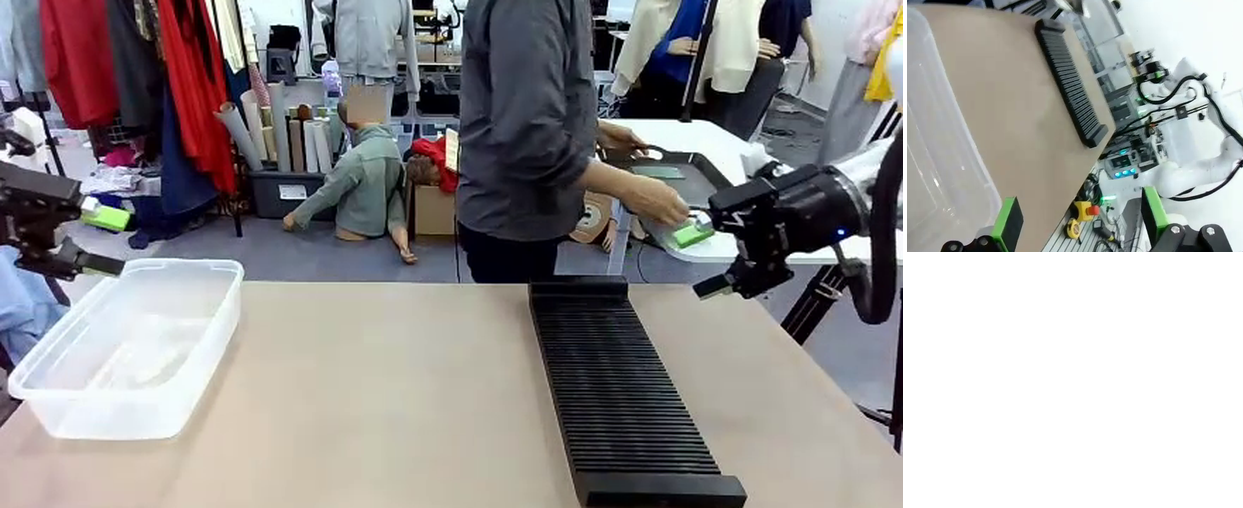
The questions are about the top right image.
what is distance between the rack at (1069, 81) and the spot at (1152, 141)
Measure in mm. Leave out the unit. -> 2047
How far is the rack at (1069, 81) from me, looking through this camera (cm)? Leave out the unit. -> 79.2
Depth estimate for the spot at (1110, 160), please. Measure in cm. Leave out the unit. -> 298.8
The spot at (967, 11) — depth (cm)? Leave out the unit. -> 45.9
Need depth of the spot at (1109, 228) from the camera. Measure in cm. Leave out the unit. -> 101.2
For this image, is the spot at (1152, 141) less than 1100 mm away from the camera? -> no
